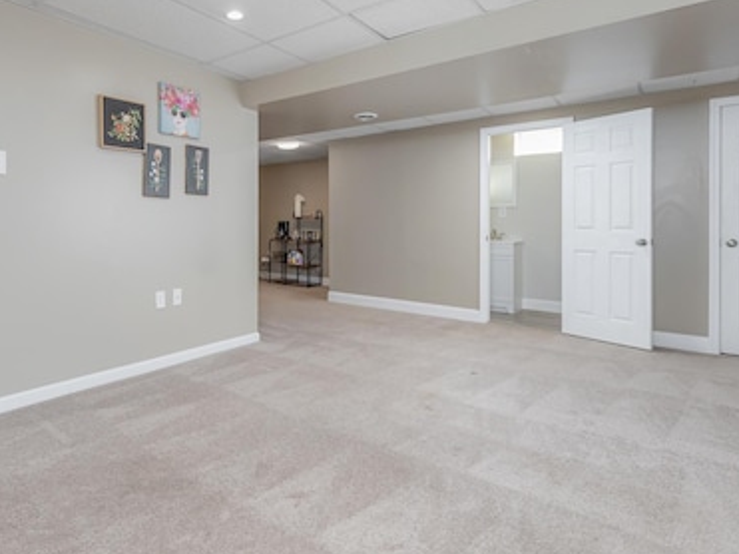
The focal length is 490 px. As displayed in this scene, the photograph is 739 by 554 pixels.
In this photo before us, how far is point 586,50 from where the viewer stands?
322 cm

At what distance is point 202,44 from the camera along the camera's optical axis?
334 centimetres

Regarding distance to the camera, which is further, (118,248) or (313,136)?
(313,136)

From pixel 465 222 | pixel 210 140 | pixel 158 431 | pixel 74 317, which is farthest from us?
pixel 465 222

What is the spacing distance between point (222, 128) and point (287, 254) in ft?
17.3

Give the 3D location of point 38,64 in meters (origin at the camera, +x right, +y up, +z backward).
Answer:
(-2.04, 1.31, -2.68)

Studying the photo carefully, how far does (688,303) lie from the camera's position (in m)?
5.13

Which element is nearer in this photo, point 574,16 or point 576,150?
point 574,16

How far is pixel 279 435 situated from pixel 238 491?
1.91 feet

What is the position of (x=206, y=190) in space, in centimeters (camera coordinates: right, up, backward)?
(-140, 73, -393)

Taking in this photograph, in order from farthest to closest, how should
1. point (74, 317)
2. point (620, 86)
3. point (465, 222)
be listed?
point (465, 222) > point (620, 86) > point (74, 317)

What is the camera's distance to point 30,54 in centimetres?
264

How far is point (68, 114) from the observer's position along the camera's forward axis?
2.87 metres

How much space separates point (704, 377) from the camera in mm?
4178

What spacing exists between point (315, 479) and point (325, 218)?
7.43 metres

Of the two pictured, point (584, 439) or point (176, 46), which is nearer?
point (584, 439)

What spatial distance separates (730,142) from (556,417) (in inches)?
131

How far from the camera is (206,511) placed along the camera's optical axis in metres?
1.85

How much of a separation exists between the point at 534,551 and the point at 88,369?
9.14ft

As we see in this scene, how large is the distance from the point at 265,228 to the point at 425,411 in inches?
300

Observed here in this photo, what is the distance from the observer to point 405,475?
2.28m

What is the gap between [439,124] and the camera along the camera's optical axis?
639 centimetres

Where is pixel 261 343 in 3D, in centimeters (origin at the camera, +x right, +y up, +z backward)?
(-107, -64, -457)
